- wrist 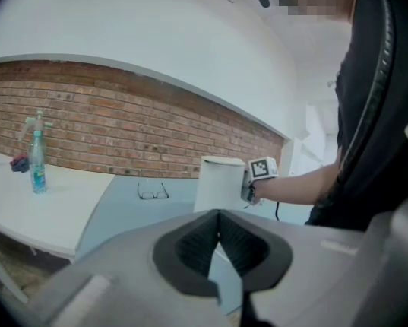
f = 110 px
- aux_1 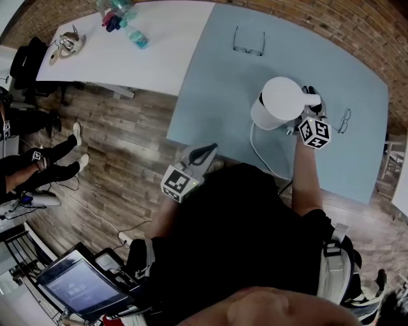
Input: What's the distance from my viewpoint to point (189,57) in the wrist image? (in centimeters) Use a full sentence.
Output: The picture puts point (189,57) in the wrist image at a depth of 58.6cm.
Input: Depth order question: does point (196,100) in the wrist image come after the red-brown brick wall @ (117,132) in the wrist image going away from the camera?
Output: Yes
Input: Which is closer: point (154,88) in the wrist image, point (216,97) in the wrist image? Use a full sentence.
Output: Of point (154,88) in the wrist image and point (216,97) in the wrist image, the camera is closer to point (154,88) in the wrist image.
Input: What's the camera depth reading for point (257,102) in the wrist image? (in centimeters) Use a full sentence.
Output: The range from the camera to point (257,102) in the wrist image is 97.6cm.
